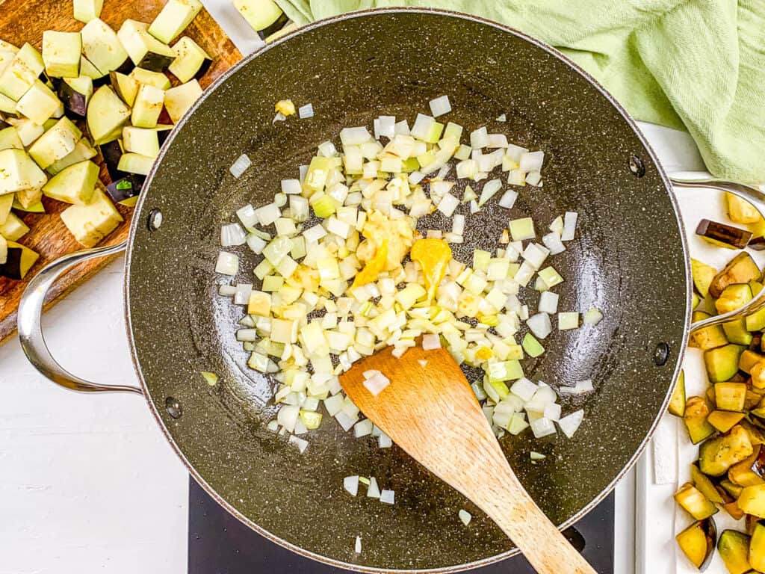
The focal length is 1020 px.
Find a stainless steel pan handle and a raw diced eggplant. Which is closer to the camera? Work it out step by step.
Stainless steel pan handle: pixel (36, 330), depth ≈ 54.7 cm
Raw diced eggplant: pixel (92, 220), depth ≈ 61.2 cm
Depths: 54.7 < 61.2
Answer: stainless steel pan handle
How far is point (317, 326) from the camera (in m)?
0.62
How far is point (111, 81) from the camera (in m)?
0.62
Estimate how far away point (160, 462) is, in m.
0.66
